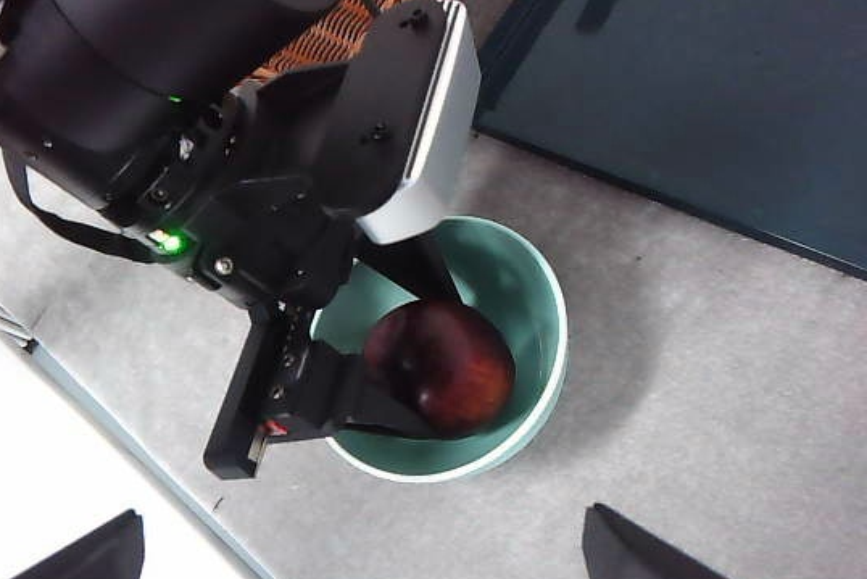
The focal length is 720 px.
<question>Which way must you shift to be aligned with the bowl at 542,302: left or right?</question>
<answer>right</answer>
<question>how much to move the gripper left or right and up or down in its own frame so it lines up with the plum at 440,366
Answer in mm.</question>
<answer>right: 31 millimetres, down: 39 millimetres</answer>
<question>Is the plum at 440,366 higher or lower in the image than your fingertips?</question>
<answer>higher</answer>
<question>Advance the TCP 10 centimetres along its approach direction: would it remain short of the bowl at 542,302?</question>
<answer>yes</answer>
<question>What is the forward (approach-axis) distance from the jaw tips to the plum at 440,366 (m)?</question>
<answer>0.170 metres</answer>
